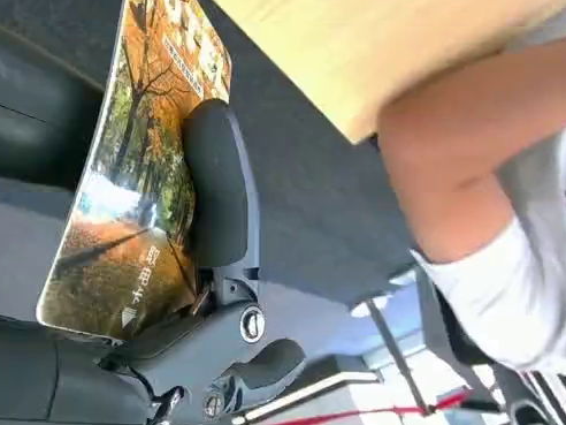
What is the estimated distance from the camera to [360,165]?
2151 millimetres

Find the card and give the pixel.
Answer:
[135, 173]

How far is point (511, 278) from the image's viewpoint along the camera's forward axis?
58.9 cm

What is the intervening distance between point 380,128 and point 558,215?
0.912 feet

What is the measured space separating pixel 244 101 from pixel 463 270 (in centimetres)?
110.0

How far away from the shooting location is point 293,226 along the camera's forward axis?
2.40m

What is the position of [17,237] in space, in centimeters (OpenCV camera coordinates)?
(-94.6, 8.9, 165.2)

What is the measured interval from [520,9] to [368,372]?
211.99 inches

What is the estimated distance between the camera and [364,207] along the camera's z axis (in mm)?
2521

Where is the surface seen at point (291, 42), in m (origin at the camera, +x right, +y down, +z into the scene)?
(0.005, -0.130, 0.392)

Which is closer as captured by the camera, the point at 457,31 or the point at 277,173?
the point at 457,31

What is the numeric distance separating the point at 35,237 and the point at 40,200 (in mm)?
224

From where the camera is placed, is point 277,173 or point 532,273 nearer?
point 532,273

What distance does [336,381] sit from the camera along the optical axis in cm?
506.2

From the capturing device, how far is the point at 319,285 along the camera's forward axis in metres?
3.26

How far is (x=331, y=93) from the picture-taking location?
46.3 cm

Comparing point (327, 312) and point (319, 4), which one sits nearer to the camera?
point (319, 4)

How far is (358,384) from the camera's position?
519.8 centimetres
